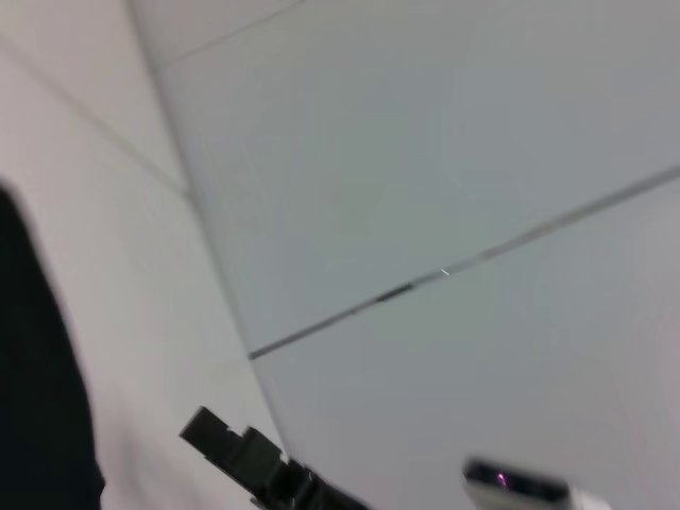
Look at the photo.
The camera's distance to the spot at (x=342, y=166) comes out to 71.7 centimetres.
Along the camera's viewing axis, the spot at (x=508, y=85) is 69.6 centimetres out.
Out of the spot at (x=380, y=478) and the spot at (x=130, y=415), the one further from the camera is the spot at (x=380, y=478).
